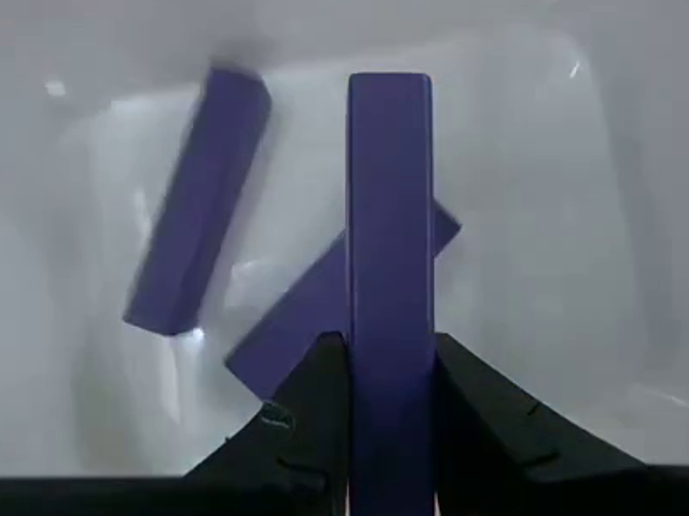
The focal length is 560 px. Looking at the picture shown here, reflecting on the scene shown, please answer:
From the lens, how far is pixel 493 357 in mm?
171

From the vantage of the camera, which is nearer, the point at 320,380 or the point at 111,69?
the point at 320,380

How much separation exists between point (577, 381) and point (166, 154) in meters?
0.146

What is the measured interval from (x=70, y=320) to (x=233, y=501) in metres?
0.154

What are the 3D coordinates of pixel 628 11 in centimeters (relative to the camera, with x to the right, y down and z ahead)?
(7.3, -6.4, 14.4)

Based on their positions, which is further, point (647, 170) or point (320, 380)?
point (647, 170)

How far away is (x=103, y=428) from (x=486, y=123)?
0.499ft

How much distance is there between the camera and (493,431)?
6.8cm

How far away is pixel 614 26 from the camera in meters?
0.151

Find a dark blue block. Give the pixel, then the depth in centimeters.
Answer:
(392,289), 9.0 centimeters

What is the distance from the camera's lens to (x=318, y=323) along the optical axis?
159 millimetres

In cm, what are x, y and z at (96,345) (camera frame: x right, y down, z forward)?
(-7.7, 2.7, 17.1)

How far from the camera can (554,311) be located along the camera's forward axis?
172 mm

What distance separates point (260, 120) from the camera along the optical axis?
0.545 feet

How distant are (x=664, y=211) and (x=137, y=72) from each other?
153 mm

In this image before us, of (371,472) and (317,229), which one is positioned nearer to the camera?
(371,472)

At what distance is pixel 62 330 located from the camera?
16.5 cm

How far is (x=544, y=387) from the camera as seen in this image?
0.558ft
